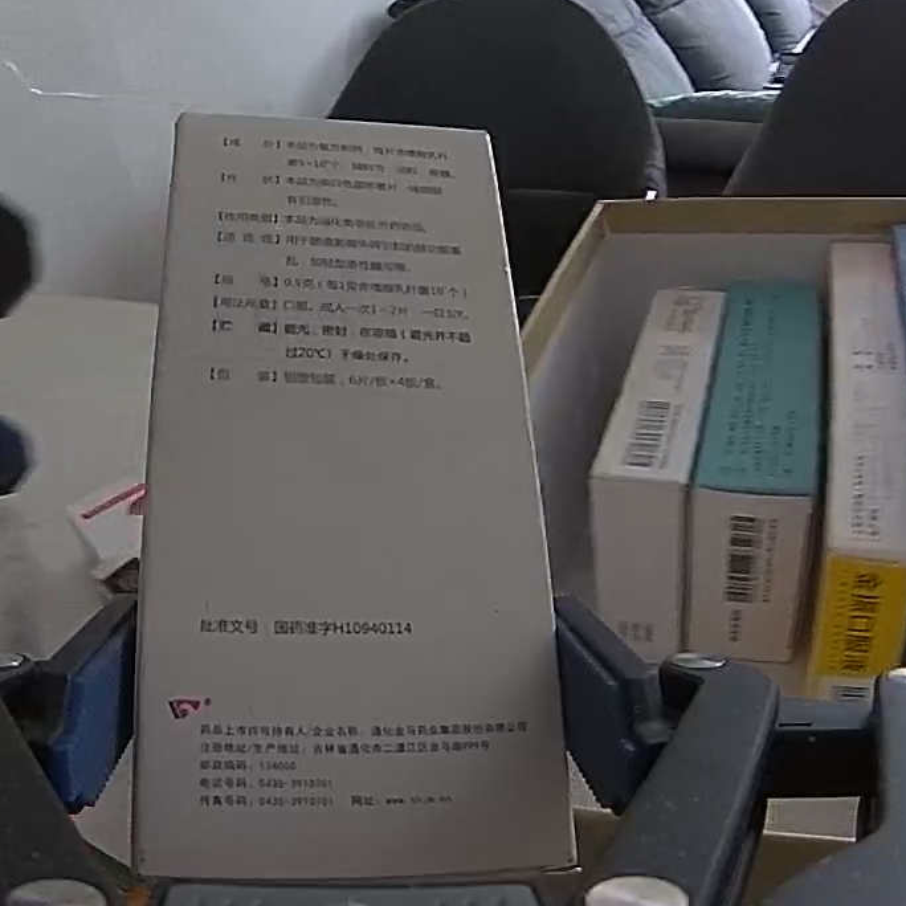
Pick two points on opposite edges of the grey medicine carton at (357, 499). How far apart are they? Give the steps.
Real size: about 5.0 cm
Edge pixels: (146, 499), (539, 499)
Size in pixels = 539 - 146 = 393 px
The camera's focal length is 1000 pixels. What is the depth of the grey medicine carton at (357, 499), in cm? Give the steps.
Distance from the camera = focal length * real size / size in pixels = 1000 * 5.0 / 393 = 12.7 cm
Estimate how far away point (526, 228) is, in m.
1.256
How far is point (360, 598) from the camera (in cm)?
11.8
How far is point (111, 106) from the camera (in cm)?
103.1
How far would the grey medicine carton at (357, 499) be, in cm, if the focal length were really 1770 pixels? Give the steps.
Distance from the camera = focal length * real size / size in pixels = 1770 * 5.0 / 393 = 22.5 cm
